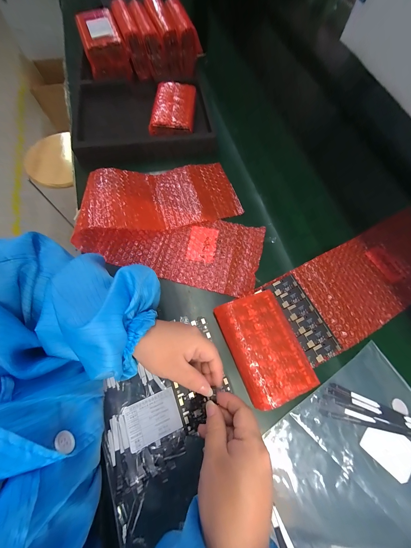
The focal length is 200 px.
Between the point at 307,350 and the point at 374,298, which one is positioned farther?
the point at 374,298

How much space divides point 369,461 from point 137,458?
294 mm

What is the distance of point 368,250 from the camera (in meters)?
0.376

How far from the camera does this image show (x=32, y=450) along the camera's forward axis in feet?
0.468

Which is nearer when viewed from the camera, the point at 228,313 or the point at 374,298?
the point at 228,313

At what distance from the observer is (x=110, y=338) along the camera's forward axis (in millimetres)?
164

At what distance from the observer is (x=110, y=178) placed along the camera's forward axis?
0.364 metres

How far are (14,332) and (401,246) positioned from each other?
579 mm

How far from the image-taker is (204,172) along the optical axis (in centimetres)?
41.6

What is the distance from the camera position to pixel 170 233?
1.195ft

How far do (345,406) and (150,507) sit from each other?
0.896 feet

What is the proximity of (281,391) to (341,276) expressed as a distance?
0.709 feet

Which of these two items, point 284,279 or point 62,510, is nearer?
point 62,510

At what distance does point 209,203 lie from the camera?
0.388 m

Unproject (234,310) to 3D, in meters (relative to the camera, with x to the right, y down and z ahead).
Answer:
(0.042, 0.053, 0.287)

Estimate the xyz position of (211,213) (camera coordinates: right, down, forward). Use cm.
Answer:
(1.1, -11.6, 38.2)

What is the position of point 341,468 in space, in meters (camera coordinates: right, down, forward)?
(0.172, 0.247, 0.253)

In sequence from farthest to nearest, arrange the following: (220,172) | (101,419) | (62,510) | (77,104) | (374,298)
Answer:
(77,104) → (220,172) → (374,298) → (101,419) → (62,510)

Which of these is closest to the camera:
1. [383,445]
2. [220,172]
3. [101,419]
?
[101,419]

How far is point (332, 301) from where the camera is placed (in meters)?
0.326

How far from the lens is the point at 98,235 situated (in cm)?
35.4

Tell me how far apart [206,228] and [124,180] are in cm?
17.8

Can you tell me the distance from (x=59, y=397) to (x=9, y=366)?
5.1cm
